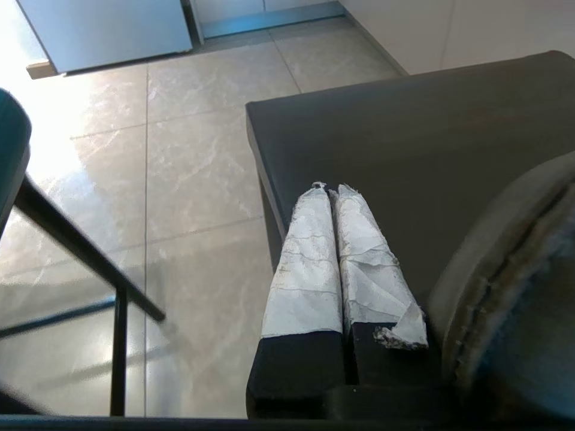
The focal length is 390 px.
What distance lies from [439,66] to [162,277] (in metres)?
1.042

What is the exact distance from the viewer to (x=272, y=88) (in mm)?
1619

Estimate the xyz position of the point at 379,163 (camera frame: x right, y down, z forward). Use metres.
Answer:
(0.087, -0.048, 0.362)

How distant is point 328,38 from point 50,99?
1295 millimetres

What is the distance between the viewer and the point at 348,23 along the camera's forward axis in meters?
1.987

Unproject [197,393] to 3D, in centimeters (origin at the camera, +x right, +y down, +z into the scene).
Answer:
(-18.7, 37.5, 80.8)

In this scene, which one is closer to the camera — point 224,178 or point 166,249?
point 166,249

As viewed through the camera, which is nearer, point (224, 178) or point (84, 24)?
point (224, 178)

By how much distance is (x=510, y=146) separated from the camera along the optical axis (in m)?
0.369

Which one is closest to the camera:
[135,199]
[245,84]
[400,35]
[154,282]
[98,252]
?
[98,252]

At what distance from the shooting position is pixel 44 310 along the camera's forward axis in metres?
0.971

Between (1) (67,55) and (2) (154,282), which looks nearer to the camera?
(2) (154,282)

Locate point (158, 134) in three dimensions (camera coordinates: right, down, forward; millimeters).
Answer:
(-479, -302, 1455)

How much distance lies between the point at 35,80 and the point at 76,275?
4.191 feet

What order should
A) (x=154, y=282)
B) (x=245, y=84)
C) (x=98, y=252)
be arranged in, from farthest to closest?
(x=245, y=84)
(x=154, y=282)
(x=98, y=252)

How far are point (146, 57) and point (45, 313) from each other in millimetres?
1375

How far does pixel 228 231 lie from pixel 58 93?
1199 mm

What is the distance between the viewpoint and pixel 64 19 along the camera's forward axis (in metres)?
1.672

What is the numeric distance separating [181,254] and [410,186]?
33.06 inches

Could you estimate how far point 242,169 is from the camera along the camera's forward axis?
1.283m

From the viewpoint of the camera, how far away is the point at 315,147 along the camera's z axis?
38.7 centimetres

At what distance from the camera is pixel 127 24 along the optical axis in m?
1.734

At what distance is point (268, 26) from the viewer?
1983mm
